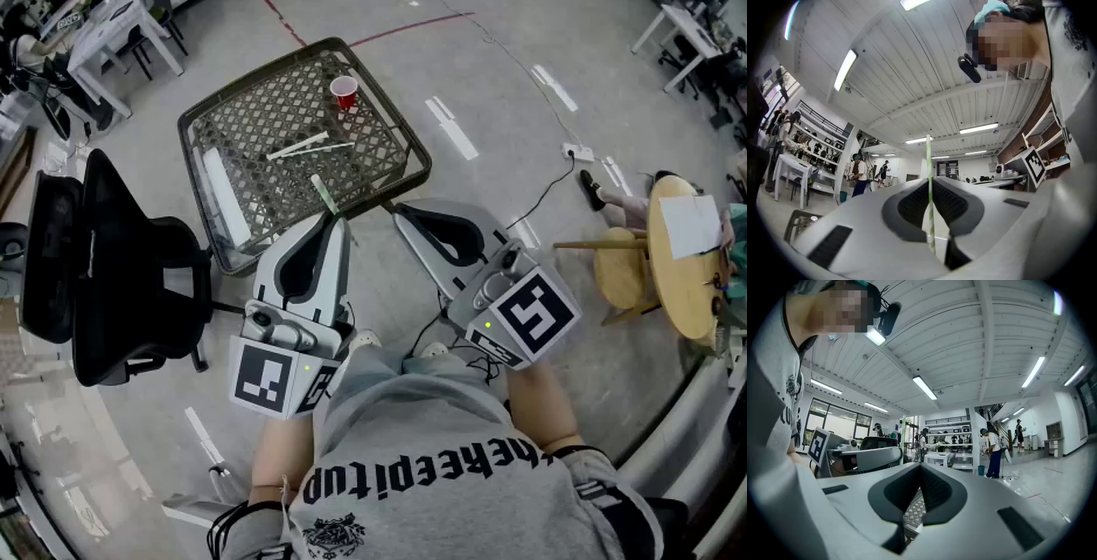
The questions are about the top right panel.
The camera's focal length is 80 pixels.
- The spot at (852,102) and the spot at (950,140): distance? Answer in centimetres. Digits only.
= 356.7
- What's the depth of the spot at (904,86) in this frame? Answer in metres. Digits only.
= 1.472
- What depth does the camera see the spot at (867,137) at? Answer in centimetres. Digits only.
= 492.0
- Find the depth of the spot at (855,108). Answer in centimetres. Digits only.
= 191.0
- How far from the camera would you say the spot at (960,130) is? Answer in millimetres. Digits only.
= 2154
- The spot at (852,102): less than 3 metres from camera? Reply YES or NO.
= YES
